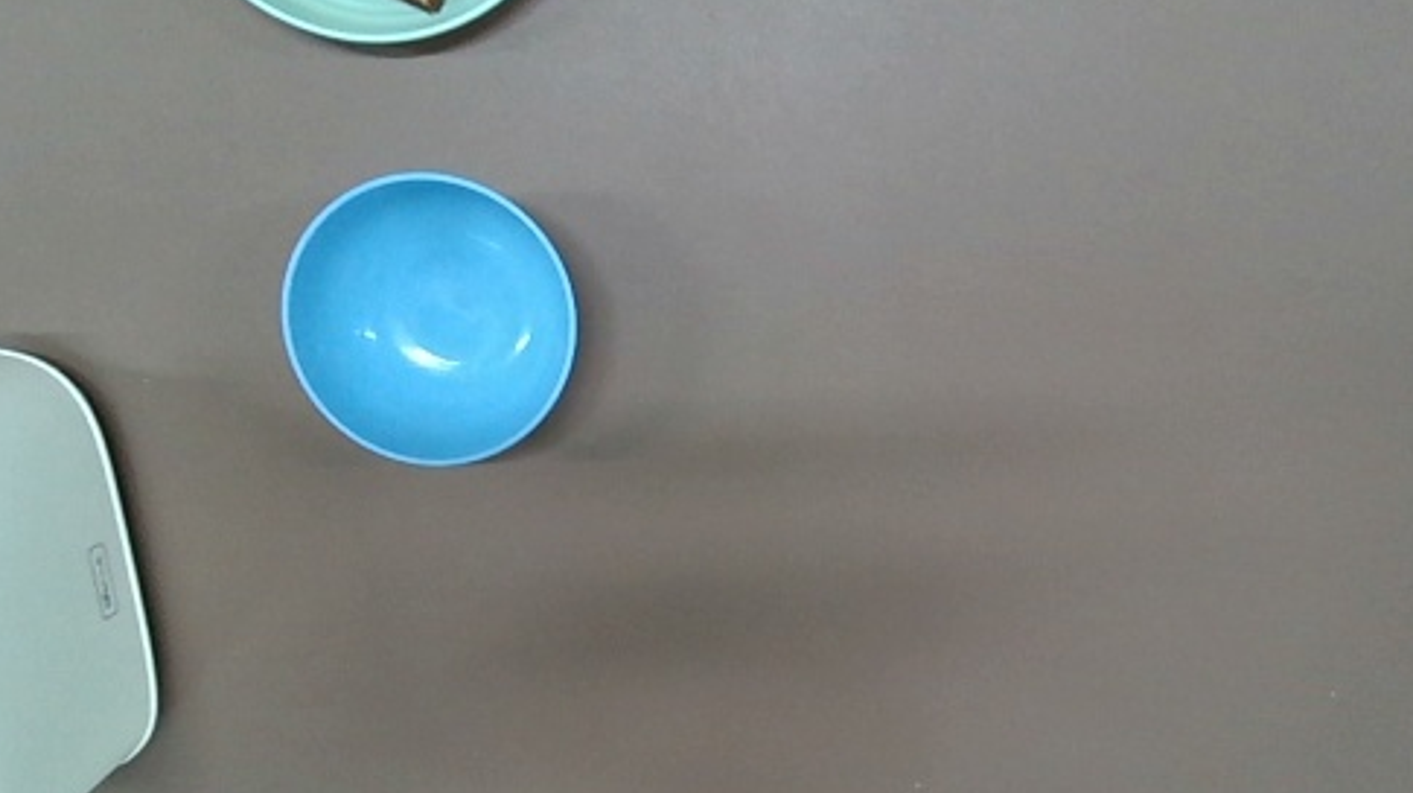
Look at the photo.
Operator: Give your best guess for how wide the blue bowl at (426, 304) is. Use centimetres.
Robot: 13.3 cm
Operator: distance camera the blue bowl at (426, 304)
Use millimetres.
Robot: 558 mm
